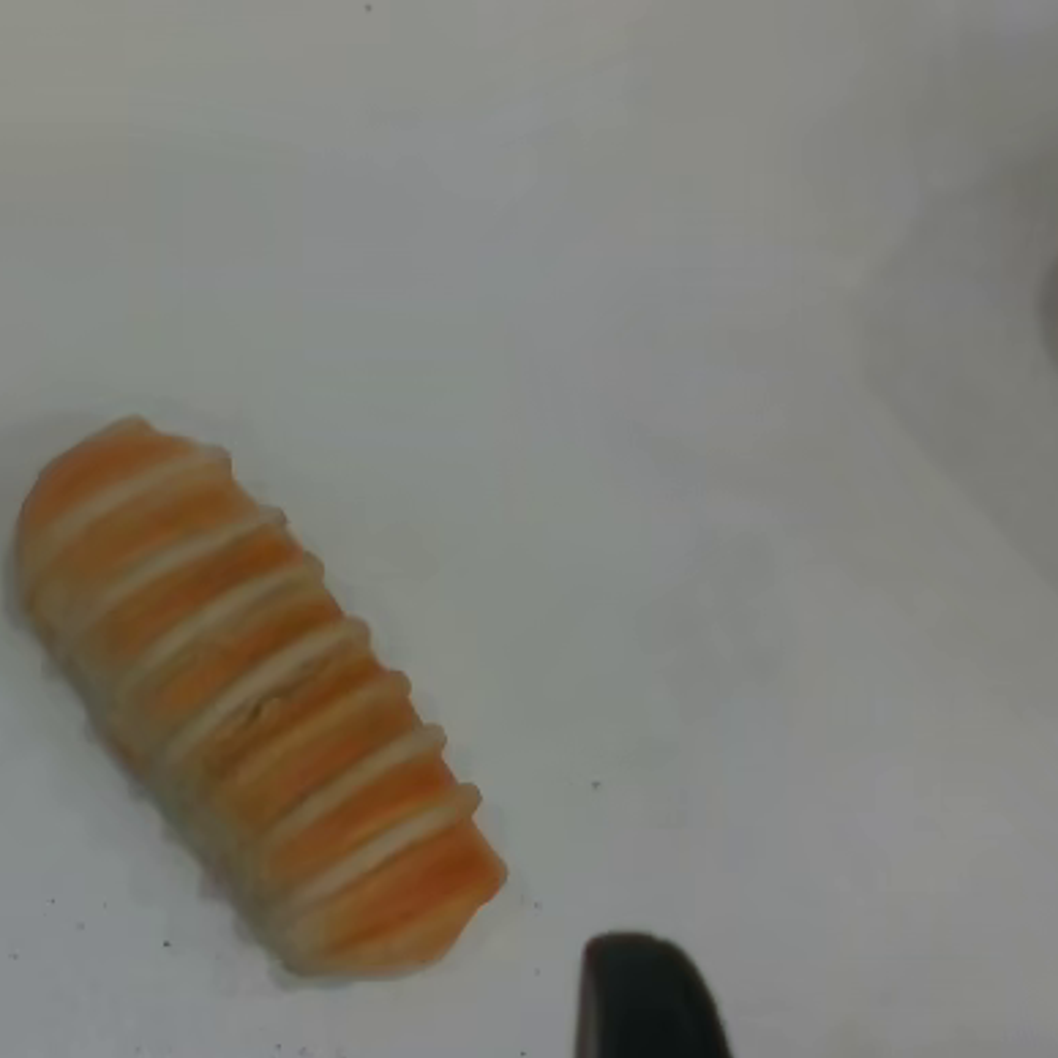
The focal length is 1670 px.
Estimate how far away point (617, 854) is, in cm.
35.4
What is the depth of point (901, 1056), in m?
0.349
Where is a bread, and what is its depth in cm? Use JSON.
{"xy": [246, 693], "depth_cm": 30.6}
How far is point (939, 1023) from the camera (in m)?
0.354
